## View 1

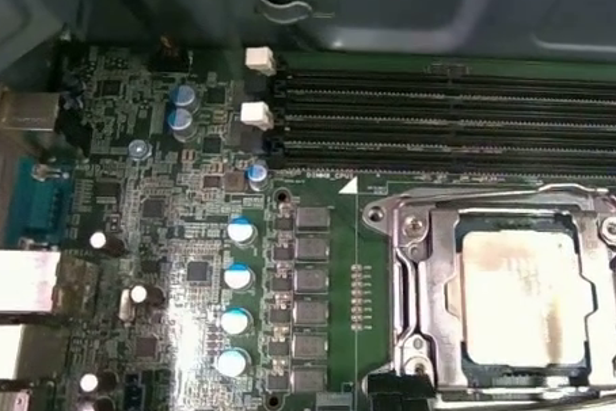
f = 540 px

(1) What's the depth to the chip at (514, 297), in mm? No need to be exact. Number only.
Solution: 176
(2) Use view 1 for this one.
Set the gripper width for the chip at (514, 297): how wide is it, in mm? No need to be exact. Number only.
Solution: 45
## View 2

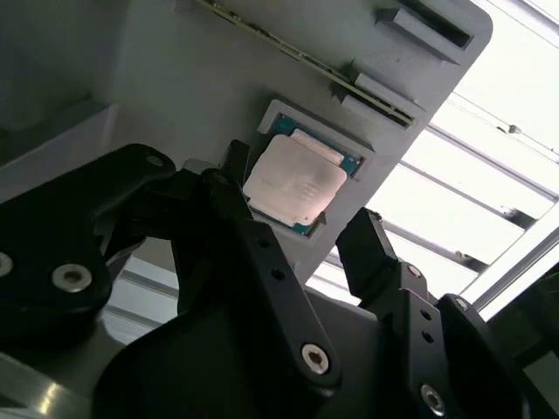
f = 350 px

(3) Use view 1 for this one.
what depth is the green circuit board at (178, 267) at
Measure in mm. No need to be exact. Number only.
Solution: 178
